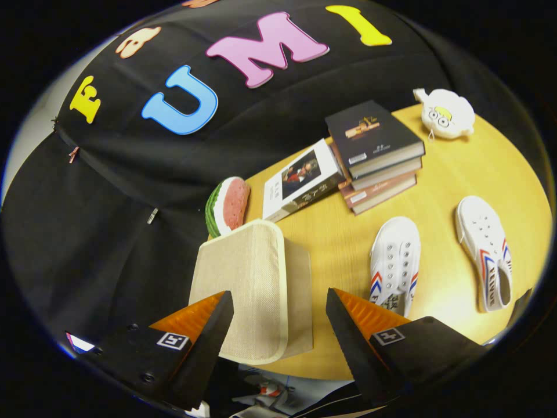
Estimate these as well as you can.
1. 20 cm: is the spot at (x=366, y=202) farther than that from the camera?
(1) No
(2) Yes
2
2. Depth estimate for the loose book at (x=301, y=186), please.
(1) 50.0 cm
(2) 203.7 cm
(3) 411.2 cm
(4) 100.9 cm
1
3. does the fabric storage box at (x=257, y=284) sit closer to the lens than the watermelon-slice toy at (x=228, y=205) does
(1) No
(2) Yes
2
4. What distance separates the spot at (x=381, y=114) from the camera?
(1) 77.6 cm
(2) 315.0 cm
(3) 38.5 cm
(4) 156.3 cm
3
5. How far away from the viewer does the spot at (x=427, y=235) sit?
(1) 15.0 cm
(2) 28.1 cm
2
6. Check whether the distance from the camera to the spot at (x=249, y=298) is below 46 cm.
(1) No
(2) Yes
2
